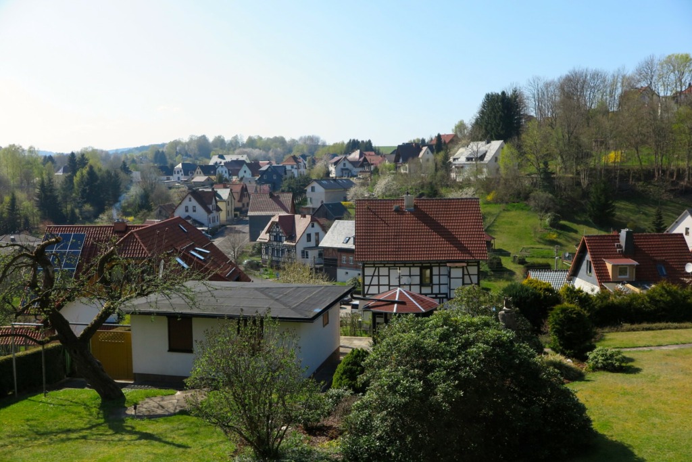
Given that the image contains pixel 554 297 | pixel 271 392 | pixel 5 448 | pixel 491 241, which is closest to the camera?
pixel 271 392

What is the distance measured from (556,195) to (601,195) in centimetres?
517

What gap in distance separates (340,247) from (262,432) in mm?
41044

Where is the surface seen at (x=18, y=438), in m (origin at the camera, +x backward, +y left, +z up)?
(-10.43, 6.36, -4.03)

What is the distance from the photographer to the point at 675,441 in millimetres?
9305

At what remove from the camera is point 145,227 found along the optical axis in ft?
84.4

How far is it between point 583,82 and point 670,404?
205ft

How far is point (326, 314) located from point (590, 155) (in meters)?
49.7

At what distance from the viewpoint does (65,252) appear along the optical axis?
78.8 feet

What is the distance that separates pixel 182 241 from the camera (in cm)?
2641

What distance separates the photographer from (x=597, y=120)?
56875 millimetres

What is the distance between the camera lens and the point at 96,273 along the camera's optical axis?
13.4m

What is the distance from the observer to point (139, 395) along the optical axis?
1306 cm

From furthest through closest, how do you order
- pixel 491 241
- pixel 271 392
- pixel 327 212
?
pixel 327 212 > pixel 491 241 > pixel 271 392

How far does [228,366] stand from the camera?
8.23 meters

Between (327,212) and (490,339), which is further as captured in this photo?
(327,212)

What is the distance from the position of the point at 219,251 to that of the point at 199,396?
19984 millimetres

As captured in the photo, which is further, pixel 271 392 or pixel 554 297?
pixel 554 297

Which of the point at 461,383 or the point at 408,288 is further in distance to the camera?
the point at 408,288

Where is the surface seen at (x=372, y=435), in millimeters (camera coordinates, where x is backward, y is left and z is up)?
(-8664, -420, -3295)

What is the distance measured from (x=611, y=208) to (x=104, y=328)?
47.4 meters

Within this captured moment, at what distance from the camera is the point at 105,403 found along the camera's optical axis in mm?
12453

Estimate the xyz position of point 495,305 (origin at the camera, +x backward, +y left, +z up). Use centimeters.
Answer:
(-1473, -411, -204)
